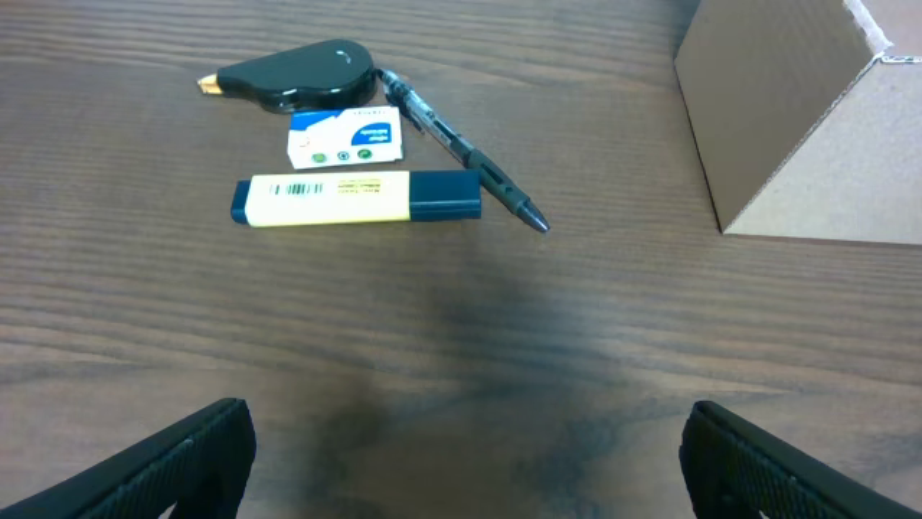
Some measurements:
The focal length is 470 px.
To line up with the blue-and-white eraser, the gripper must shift left.
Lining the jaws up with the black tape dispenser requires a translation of 81 millimeters left and 50 millimeters up.
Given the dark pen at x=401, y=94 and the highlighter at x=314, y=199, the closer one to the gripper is the highlighter.
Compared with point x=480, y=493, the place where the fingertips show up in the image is higher.
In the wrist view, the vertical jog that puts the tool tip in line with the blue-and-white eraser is 25 millimeters up.
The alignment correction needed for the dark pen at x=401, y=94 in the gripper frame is 35 millimeters left and 41 millimeters up.
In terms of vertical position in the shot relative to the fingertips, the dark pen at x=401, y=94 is further up.
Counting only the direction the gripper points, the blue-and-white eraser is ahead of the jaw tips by 165 millimeters.
